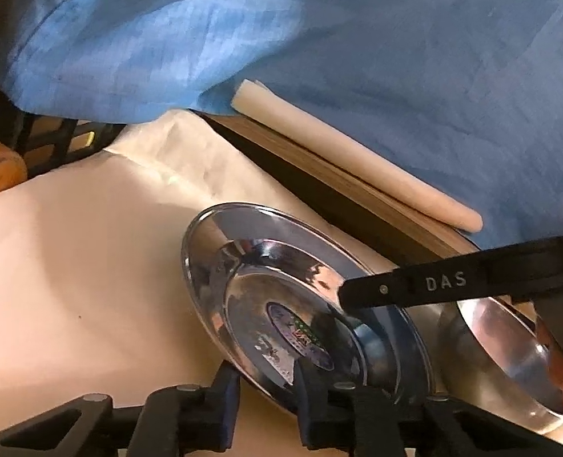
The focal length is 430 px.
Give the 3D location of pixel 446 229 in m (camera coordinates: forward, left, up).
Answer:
(0.334, -0.135, 0.001)

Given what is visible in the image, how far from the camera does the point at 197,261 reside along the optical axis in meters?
0.188

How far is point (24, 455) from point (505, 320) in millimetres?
323

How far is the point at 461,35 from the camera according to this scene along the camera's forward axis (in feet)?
0.973

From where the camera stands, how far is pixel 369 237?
34.0 centimetres

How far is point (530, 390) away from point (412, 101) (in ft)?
0.798

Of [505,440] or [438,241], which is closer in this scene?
[505,440]

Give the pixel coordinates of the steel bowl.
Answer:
[502, 359]

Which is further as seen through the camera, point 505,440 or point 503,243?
point 503,243

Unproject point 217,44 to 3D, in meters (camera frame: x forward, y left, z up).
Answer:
(0.238, 0.037, 0.111)

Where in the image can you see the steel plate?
(262,285)

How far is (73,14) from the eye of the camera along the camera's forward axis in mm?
137

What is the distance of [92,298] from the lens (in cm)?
16.2

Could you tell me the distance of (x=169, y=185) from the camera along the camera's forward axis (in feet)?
0.933

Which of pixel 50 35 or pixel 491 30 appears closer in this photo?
pixel 50 35

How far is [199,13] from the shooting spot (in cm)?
21.0

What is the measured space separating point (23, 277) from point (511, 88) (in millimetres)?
368

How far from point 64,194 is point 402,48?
10.24 inches

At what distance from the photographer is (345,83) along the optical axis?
1.027ft
